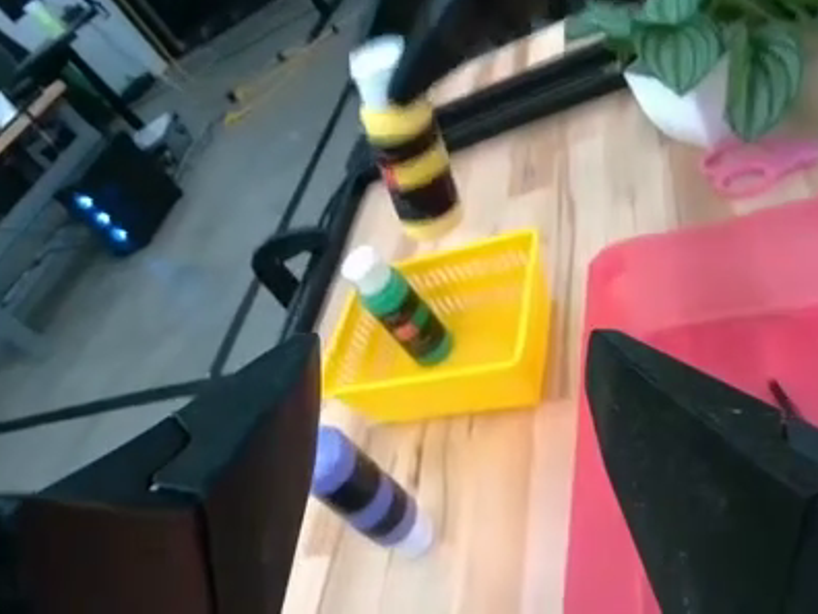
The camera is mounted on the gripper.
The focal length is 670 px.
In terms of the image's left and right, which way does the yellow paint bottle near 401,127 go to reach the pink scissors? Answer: right
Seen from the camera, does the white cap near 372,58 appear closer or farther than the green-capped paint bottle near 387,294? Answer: closer
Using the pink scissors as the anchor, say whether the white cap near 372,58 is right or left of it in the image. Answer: left
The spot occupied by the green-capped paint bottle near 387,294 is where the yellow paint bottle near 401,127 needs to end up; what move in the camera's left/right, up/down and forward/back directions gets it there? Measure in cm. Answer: left 1.0cm, then down 8.6cm, then forward 14.3cm
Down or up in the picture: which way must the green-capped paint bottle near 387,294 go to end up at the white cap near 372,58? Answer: up
